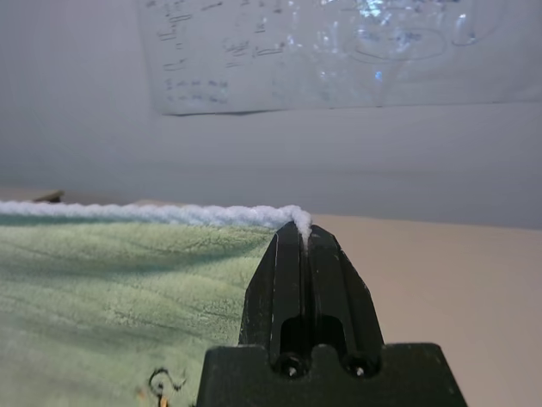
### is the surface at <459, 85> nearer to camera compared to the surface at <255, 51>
Yes.

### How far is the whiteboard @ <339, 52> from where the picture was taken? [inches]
45.2 in.

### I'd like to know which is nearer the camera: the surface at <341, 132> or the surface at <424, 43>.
The surface at <424, 43>.

